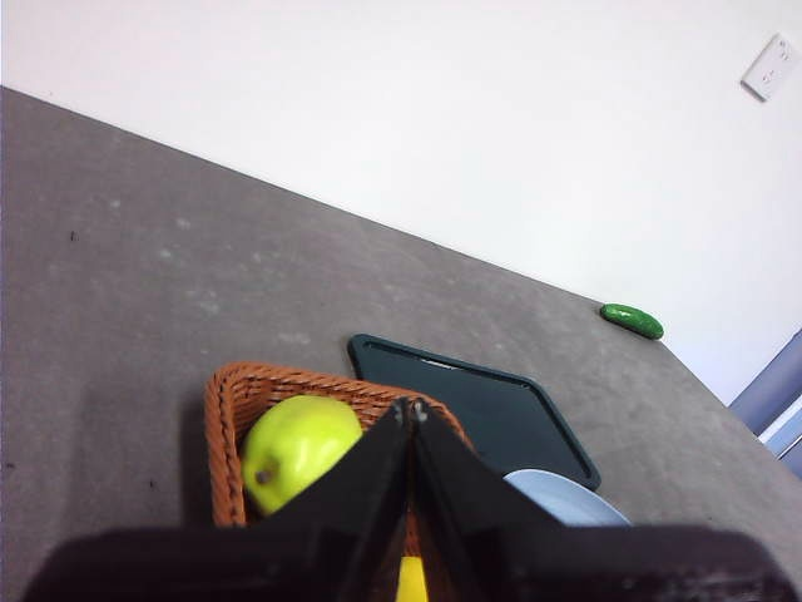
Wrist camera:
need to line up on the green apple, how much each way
Left 2.3 in / down 4.5 in
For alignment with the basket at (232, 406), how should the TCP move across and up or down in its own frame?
Left 4.1 in / down 4.1 in
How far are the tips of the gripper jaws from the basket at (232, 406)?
9.0 in
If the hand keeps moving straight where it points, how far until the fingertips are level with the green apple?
5.8 in
